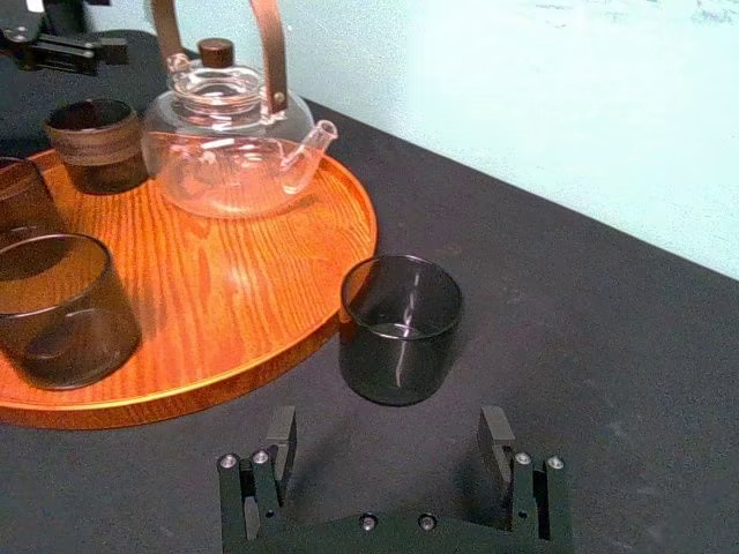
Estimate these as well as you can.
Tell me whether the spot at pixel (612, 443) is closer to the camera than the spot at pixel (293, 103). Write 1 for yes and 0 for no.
1
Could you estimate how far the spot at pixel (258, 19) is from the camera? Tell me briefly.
Somewhere near 28.8 centimetres.
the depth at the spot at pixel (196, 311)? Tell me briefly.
About 29.7 centimetres.
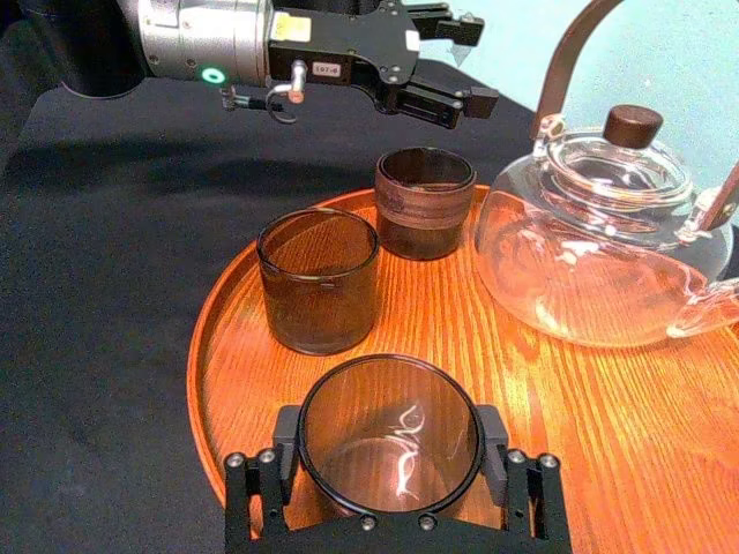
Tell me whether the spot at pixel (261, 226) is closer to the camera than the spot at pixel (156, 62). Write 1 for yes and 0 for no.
0
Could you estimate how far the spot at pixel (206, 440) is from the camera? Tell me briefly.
Somewhere near 20.5 centimetres.
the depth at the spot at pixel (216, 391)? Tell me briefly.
About 23.9 centimetres.
